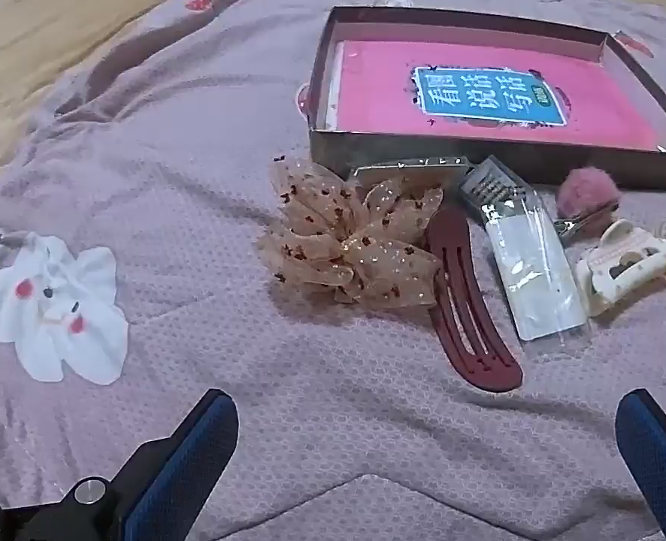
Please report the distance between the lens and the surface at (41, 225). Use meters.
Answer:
I'd estimate 0.289 m.
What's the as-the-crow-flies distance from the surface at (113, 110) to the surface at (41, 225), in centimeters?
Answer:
I get 14.0 cm.
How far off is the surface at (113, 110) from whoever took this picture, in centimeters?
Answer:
Depth: 37.3 cm.
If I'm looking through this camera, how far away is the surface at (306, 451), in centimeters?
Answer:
Around 19.7 cm.
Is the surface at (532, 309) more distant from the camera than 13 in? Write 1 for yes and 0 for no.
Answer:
0
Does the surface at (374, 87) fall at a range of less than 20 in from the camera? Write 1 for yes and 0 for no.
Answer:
1
